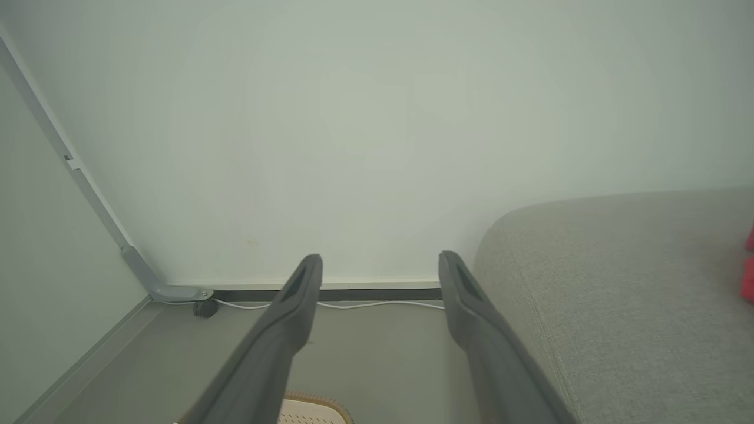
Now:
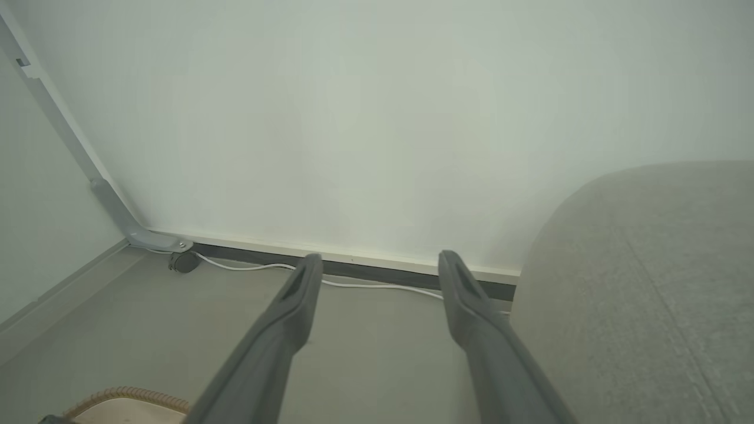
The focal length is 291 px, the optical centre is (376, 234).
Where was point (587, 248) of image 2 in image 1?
[494, 256]
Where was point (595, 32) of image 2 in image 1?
[490, 132]
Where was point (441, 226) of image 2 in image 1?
[416, 252]
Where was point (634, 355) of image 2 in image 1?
[509, 297]
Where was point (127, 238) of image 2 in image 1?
[151, 294]
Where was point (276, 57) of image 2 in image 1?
[293, 152]
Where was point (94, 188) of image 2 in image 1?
[124, 254]
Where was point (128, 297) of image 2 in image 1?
[160, 344]
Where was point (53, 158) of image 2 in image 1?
[91, 233]
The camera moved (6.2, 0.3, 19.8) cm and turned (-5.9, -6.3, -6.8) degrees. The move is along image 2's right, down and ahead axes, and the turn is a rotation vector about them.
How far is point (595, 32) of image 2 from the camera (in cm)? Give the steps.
Same point in image 1: (490, 132)
Lens distortion: too large to triangulate
Depth by eye: about 30.4 cm
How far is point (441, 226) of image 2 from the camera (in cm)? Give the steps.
Same point in image 1: (416, 252)
Lens distortion: small
Corrected for the turn = (416, 252) rotated by (5.9, 6.3, 6.8) degrees = (448, 229)
Shift in x = 448 - 441 = 7 px, too small to triangulate
Depth by eye: about 52.3 cm
